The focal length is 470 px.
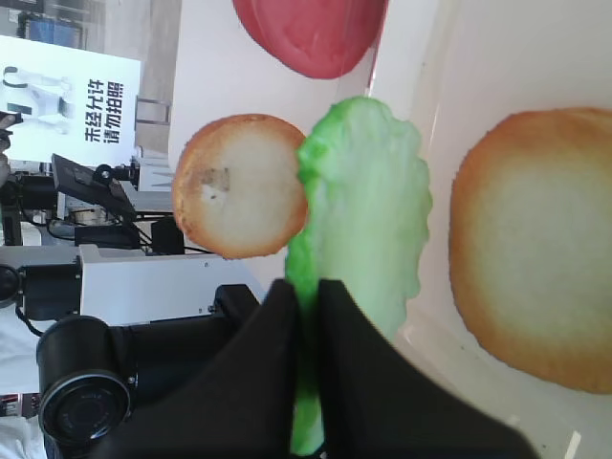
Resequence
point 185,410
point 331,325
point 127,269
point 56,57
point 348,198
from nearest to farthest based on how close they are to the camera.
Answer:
point 185,410, point 331,325, point 348,198, point 127,269, point 56,57

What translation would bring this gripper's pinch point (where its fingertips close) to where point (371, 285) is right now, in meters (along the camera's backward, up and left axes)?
(-0.025, 0.003, -0.020)

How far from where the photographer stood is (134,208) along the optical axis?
3.650 feet

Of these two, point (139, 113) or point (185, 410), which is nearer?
point (185, 410)

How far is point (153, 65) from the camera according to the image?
11.821 feet

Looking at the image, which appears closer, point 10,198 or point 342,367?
point 342,367

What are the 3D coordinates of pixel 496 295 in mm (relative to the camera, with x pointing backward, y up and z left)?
(-182, -31, -73)

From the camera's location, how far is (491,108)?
0.656ft

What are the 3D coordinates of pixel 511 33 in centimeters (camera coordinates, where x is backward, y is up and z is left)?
(-19.1, 7.3, -8.2)

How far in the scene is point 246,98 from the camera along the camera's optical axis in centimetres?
43.2

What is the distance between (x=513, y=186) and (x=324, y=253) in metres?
0.091

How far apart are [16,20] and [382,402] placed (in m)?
5.746

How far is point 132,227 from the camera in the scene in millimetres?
2458

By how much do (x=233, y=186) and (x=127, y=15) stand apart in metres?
4.630

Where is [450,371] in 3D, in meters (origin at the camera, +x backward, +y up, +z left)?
(-0.222, -0.074, -0.067)

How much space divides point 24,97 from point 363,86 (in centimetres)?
237.9

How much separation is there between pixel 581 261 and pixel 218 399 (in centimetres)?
13.6

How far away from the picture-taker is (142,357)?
1.265ft

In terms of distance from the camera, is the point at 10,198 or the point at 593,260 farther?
the point at 10,198

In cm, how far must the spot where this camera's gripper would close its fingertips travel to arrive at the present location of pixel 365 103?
6.2

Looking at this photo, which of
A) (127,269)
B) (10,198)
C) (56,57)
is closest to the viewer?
(127,269)

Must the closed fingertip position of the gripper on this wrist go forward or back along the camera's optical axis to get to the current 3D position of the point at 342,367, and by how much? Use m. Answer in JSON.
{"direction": "back", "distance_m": 0.046}

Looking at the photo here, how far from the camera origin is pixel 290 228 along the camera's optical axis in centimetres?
31.0

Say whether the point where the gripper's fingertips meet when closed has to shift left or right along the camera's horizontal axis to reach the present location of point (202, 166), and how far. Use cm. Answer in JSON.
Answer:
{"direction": "left", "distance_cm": 6.1}

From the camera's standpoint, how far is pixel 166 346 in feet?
1.306

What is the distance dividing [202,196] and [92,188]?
2.938ft

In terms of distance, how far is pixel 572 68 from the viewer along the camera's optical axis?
0.170 m
